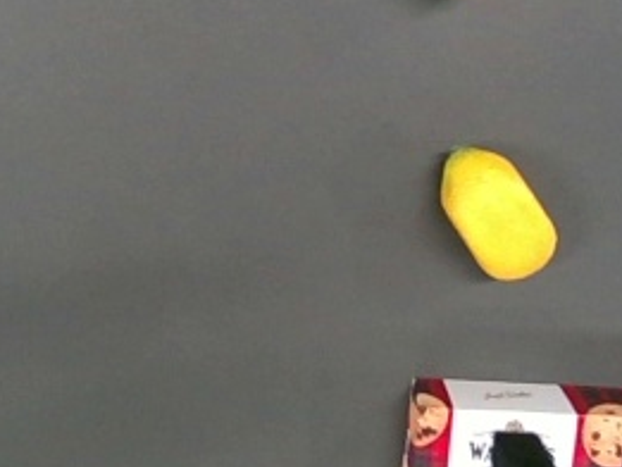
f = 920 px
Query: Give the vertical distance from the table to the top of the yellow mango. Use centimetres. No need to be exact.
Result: 5 centimeters
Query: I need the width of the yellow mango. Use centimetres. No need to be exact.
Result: 5 centimeters
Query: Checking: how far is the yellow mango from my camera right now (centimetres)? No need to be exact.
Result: 50 centimeters
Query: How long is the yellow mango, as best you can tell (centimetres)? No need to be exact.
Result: 8 centimeters
